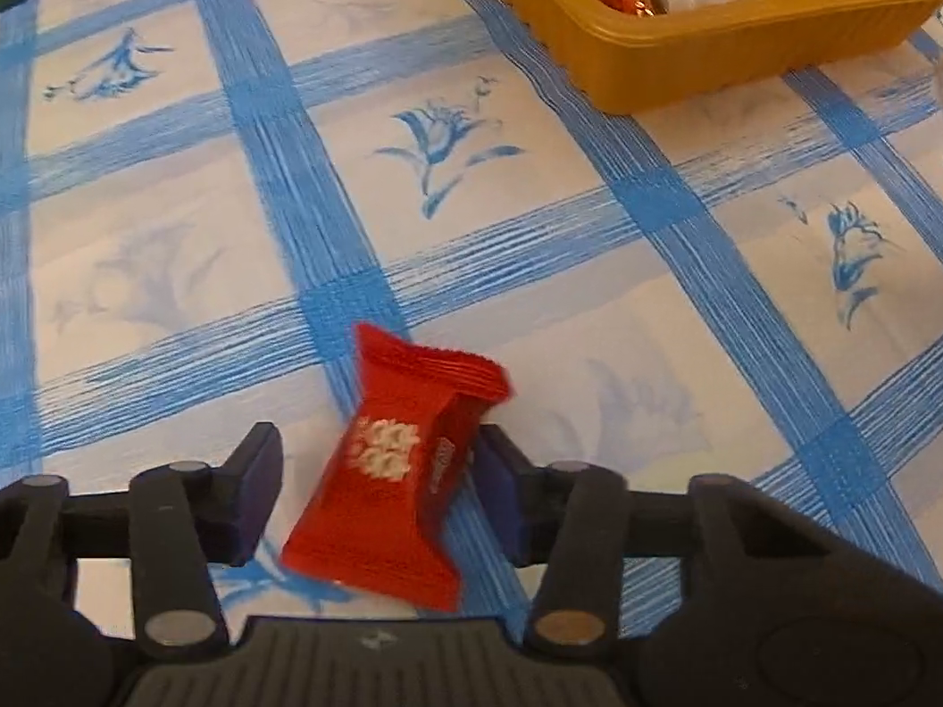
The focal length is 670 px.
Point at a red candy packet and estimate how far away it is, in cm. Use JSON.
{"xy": [371, 522], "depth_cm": 14.9}
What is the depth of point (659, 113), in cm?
24.5
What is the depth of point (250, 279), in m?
0.216
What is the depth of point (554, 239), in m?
0.216
